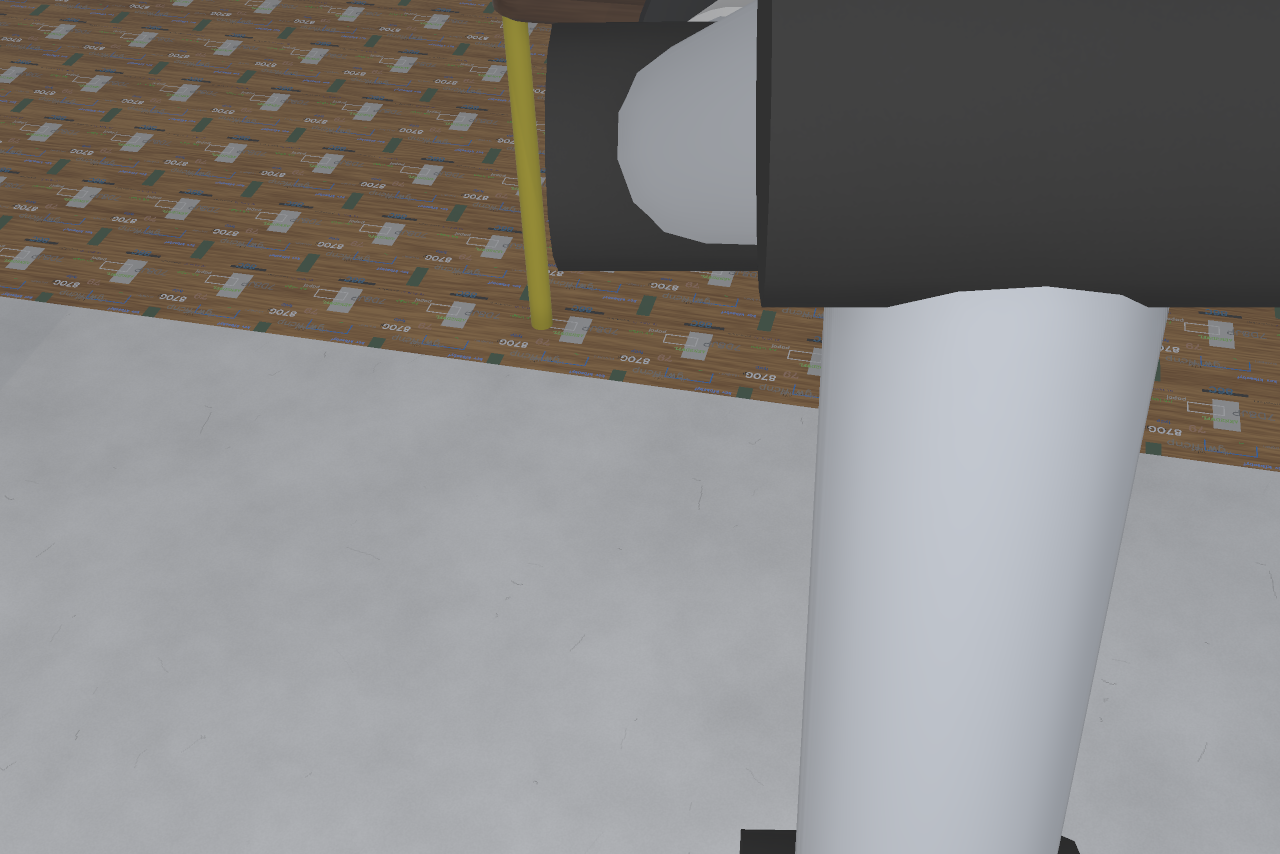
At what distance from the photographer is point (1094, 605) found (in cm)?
26.1

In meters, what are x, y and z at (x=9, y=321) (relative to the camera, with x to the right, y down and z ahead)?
(-0.315, -0.053, 0.751)

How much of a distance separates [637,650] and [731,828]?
0.09m

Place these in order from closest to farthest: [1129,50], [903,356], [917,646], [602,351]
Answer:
[1129,50]
[903,356]
[917,646]
[602,351]

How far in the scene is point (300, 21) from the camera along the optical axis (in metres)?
2.64

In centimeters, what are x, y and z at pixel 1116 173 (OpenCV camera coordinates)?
(6.2, -3.3, 19.6)

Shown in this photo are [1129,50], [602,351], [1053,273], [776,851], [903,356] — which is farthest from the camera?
[602,351]

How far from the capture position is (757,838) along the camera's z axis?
0.35 m

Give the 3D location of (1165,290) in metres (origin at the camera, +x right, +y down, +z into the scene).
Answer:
(0.075, -0.020, 0.216)

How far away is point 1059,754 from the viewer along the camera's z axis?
0.28 meters

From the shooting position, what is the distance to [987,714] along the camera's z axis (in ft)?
0.87

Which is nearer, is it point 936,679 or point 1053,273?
point 1053,273

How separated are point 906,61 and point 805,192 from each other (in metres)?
0.02

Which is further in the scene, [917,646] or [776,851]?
[776,851]

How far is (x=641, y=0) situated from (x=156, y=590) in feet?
3.82

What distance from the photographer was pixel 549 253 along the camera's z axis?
2.08 m

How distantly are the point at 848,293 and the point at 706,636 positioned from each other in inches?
14.81

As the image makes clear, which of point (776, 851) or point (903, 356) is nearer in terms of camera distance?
point (903, 356)

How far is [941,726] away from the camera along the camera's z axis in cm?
26.7

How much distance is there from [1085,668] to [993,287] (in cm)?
8.9

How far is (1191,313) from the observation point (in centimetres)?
193.6

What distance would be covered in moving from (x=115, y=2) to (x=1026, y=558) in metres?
2.79

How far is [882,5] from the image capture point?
191mm
